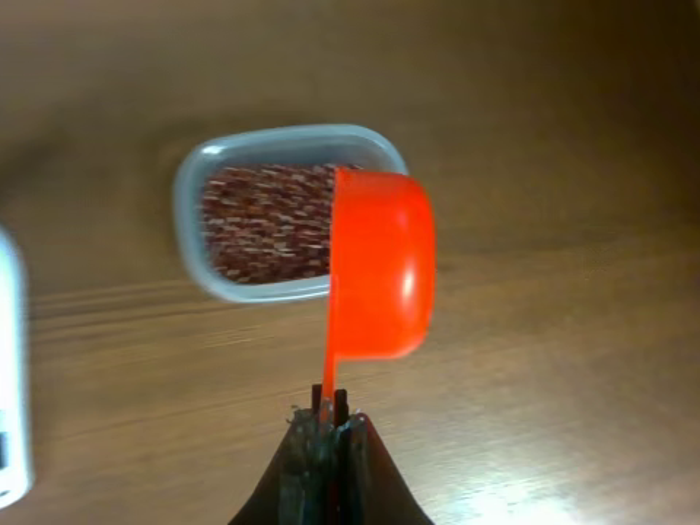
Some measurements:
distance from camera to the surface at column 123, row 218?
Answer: 37.4 centimetres
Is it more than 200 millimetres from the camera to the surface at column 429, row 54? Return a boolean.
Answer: true
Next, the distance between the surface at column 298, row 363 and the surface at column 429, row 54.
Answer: 32.1 centimetres
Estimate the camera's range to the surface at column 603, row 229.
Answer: 45.4 centimetres
